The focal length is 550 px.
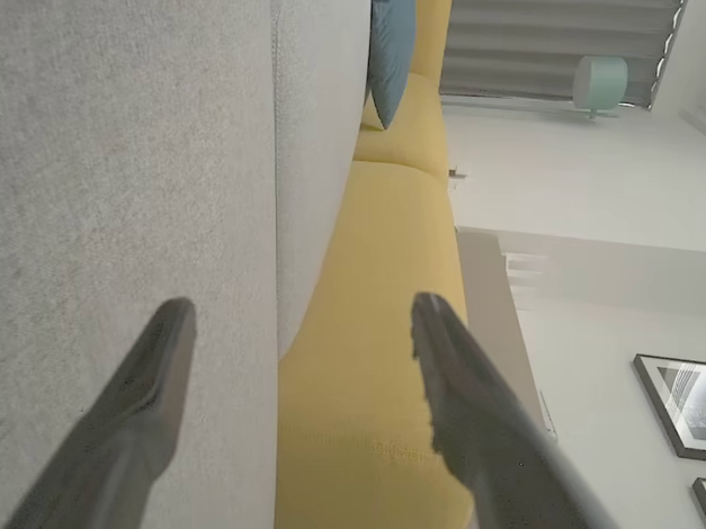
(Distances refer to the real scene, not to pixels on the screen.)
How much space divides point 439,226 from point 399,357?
0.571 meters

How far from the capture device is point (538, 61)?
3.693 m

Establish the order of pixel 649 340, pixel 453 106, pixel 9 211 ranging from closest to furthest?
pixel 9 211
pixel 649 340
pixel 453 106

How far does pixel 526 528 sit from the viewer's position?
6.6 centimetres

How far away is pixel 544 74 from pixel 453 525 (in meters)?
3.475

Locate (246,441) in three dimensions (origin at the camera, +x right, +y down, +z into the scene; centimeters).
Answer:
(-7.6, 12.6, 38.4)

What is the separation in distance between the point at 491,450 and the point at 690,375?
2.135m

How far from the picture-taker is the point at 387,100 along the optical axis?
6.035ft

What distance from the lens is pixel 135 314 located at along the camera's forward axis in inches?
7.80

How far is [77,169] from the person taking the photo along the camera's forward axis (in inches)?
6.00

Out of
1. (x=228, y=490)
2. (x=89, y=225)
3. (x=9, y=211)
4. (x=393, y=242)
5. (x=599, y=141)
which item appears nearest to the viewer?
(x=9, y=211)

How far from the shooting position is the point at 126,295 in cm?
19.0

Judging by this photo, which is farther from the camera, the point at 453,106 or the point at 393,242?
the point at 453,106

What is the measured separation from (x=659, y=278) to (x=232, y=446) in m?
2.194

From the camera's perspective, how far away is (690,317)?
2.234m

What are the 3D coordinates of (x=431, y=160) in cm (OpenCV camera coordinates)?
(25.7, -34.5, 185.5)

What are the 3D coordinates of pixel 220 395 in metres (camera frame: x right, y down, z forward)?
(-0.076, 0.075, 0.308)

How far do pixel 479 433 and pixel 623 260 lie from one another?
2.285 meters

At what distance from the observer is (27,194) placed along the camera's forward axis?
0.442ft

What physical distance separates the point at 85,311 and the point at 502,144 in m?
3.008

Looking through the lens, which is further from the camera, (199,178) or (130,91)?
(199,178)

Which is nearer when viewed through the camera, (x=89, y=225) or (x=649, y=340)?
(x=89, y=225)

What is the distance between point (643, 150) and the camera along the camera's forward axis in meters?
3.093
